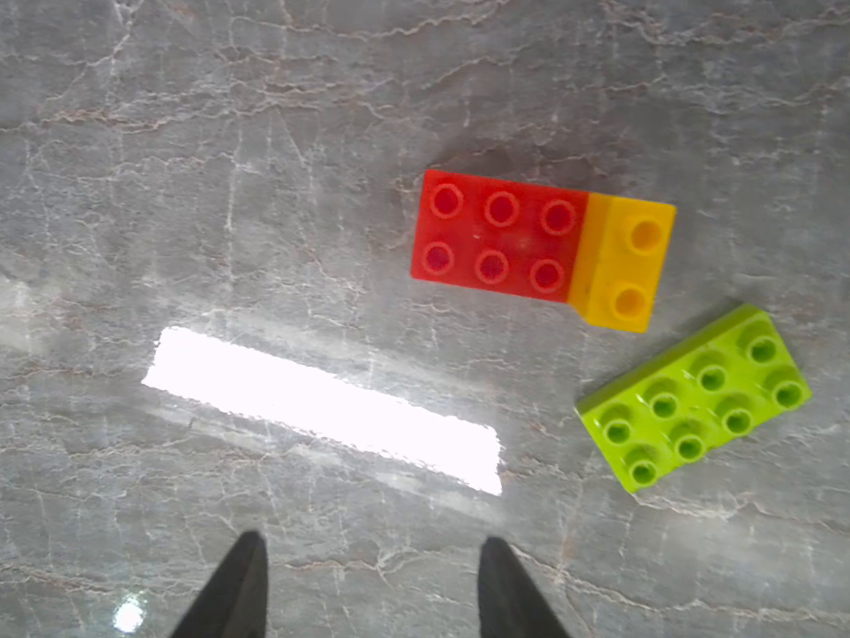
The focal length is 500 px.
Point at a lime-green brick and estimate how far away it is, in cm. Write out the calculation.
Location: (724, 380)
Opposite edges: (665, 351), (720, 445)
Size in the image = √((720 − 665)² + (445 − 351)²) = 109 px
Real size ≈ 3.4 cm
Depth = focal length × real size / size in the image = 500 × 3.4 / 109 = 15.6 cm
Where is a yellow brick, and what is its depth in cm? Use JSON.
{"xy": [626, 230], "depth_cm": 12.2}
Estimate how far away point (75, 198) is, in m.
0.182
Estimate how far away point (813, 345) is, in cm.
16.3
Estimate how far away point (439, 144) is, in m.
0.164
